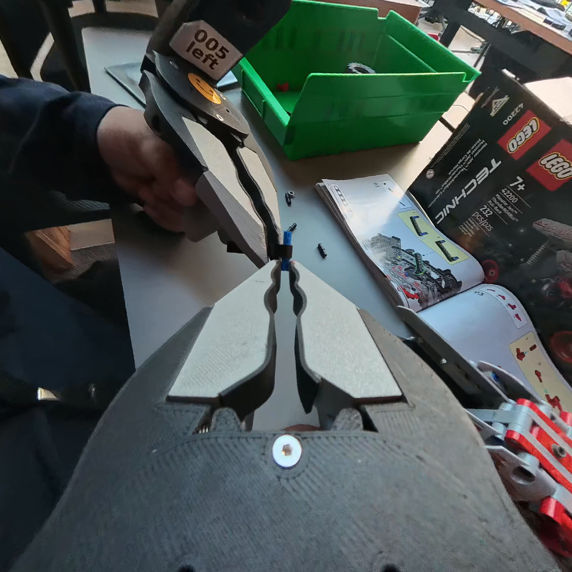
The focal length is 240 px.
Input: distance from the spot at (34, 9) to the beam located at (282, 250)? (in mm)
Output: 1205 millimeters
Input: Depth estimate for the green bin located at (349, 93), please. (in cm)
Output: 27.5 centimeters
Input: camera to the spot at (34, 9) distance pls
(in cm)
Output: 69.9 centimeters
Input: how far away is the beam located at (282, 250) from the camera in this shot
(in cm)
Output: 14.7 centimeters
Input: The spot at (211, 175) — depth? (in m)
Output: 0.137 meters
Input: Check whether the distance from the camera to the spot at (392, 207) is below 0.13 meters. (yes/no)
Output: no
